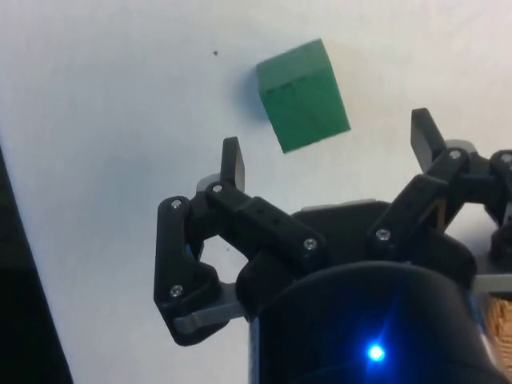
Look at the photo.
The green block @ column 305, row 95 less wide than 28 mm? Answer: No.
